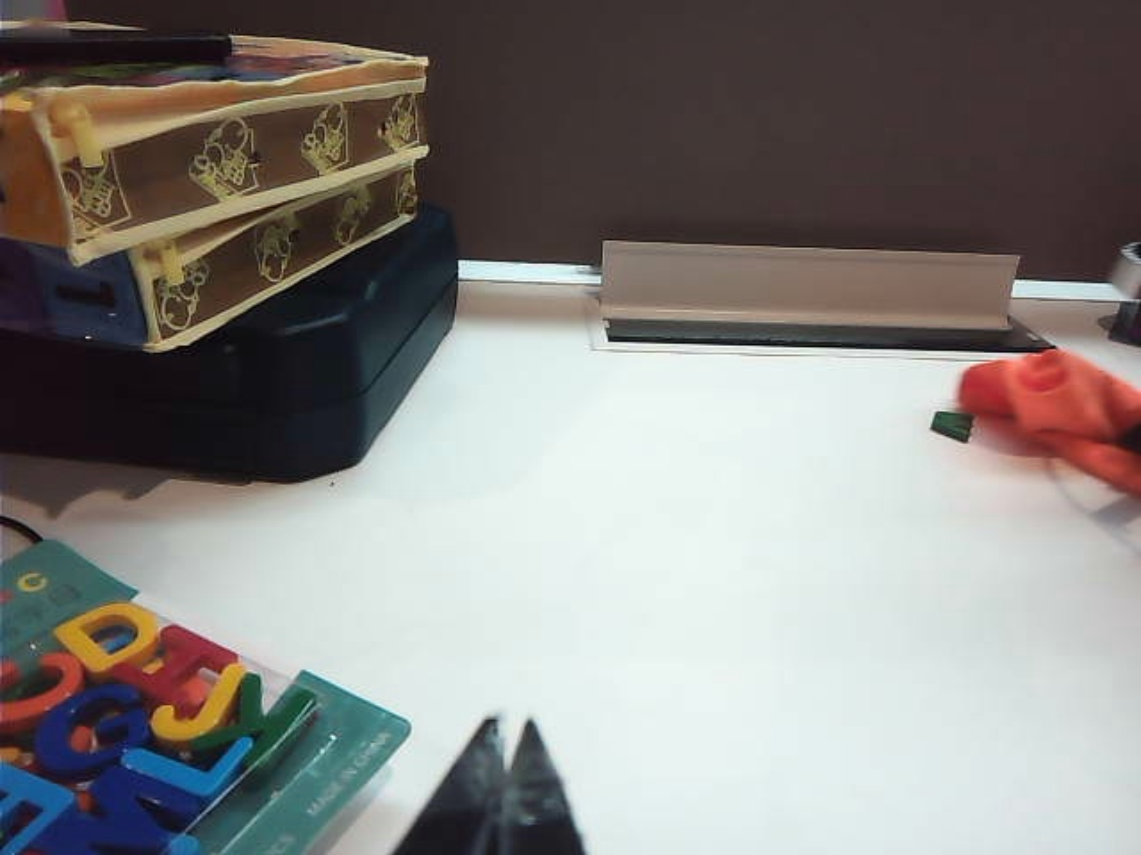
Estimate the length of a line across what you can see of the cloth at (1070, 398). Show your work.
Actual size ≈ 5.4 cm
Edge pixels: (1045, 446), (1088, 364)
Apparent size = √((1088 - 1045)² + (446 - 364)²) = 93 px
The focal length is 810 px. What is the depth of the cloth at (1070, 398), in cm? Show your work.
Distance from the camera = focal length · actual size / apparent size = 810 · 5.4 / 93 = 47.0 cm
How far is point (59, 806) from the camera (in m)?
0.209
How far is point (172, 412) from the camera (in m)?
0.407
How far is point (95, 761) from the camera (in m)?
0.225
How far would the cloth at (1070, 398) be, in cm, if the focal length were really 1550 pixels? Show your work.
Distance from the camera = focal length · actual size / apparent size = 1550 · 5.4 / 93 = 90.0 cm
